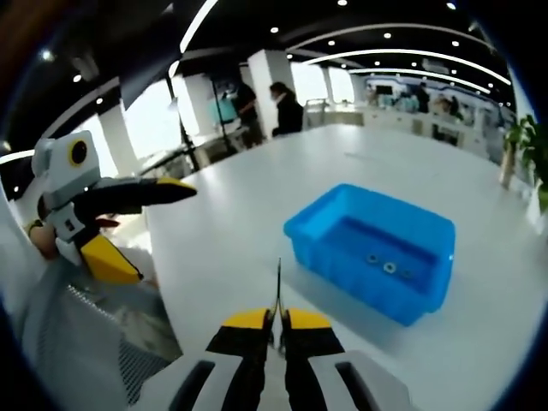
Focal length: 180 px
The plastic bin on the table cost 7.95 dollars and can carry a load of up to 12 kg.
- In the actual world, the surface at (330, 83) is how far from the surface at (398, 229), in mm? Reply in plain English.
- The 3D distance between the surface at (330, 83) and the surface at (398, 229) comes to 6045mm.
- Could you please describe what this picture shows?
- A wide-angle view from a gripper shows a blue plastic bin holding a few small ring-shaped metal parts on a white table, with another yellow-and-black gripper at the left and people in a bright office-like room behind.
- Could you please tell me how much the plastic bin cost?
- 7.95 dollars
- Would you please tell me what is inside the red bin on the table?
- The bin is actually blue, and it holds a few small ring-shaped metal parts.
- If I drew a straight line from the point near (377, 231) to the washers near (389, 267), how long would it be, in mm? Reply in plain English.
- The straight-line distance between the point near (377, 231) and the washers near (389, 267) is 61mm.
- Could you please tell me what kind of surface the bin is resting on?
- A white tabletop
